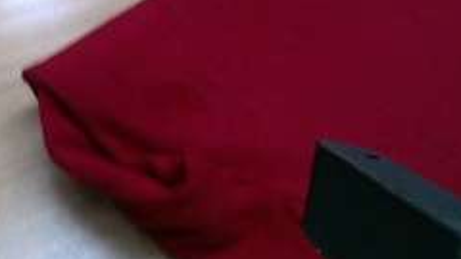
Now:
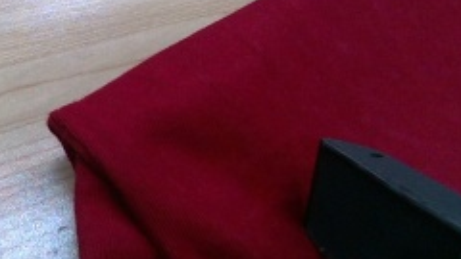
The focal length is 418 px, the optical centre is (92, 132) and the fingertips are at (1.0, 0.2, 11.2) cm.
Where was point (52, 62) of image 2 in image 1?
[28, 52]
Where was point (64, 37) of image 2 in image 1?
[35, 37]
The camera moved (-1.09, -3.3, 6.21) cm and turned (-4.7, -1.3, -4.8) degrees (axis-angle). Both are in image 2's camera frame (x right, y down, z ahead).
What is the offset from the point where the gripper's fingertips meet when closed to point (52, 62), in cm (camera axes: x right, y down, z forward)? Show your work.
Match in image 1: (28, 52)
Lens distortion: small
Corrected for the turn = (28, 52) rotated by (4.7, 1.3, 4.8) degrees = (45, 11)
Disparity in y = 11 - 62 = -51 px
Pixels from centre = 11 - 132 = -121 px
Depth = (focal length · move down - pixels from centre · move ahead) / disparity = (418 · (-3.3) - (-121) · 6.21) / (-51) = (-1379.4 - (-751.41)) / (-51) = -627.99 / (-51) = 12.3 cm
Right of the camera = (x - centre x) · depth / focal length = (52 - 92) · 12.3 / 418 = -1.2 cm
Down from the camera = (y - centre y) · depth / focal length = (62 - 132) · 12.3 / 418 = -2.1 cm
From the fingertips = (right, down, depth) - fingertips = (-1.2, -2.1, 12.3) - (1.0, 0.2, 11.2) = (-2.2, -2.3, 1.1) cm
Is that point where the fingertips would close? no
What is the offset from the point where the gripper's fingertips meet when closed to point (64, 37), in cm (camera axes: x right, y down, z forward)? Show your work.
Match in image 1: (35, 37)
Lens distortion: small
Corrected for the turn = (35, 37) rotated by (4.7, 1.3, 4.8) degrees = (53, -4)
Disparity in y = -4 - 37 = -41 px
Pixels from centre = -4 - 132 = -136 px
Depth = (focal length · move down - pixels from centre · move ahead) / disparity = (418 · (-3.3) - (-136) · 6.21) / (-41) = (-1379.4 - (-844.56)) / (-41) = -534.84 / (-41) = 13.0 cm
Right of the camera = (x - centre x) · depth / focal length = (64 - 92) · 13.0 / 418 = -0.9 cm
Down from the camera = (y - centre y) · depth / focal length = (37 - 132) · 13.0 / 418 = -3.0 cm
From the fingertips = (right, down, depth) - fingertips = (-0.9, -3.0, 13.0) - (1.0, 0.2, 11.2) = (-1.9, -3.2, 1.8) cm
Is that point where the fingertips would close? no
